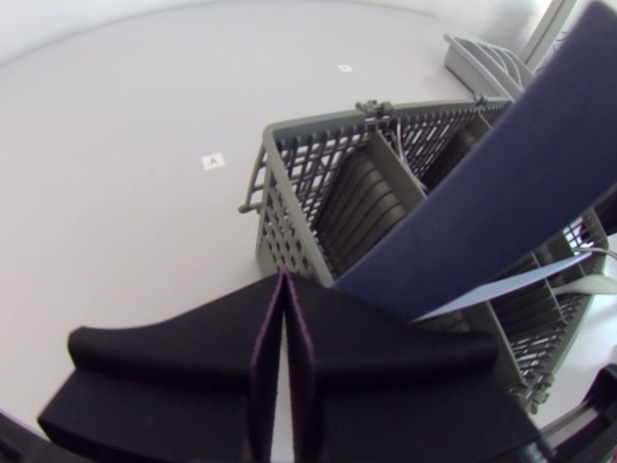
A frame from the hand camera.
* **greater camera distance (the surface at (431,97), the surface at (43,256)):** the surface at (431,97)
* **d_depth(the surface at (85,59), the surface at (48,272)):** 11.3 centimetres
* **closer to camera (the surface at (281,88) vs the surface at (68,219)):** the surface at (68,219)
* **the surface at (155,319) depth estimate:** 17.4 centimetres
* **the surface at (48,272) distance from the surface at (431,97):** 47.9 centimetres
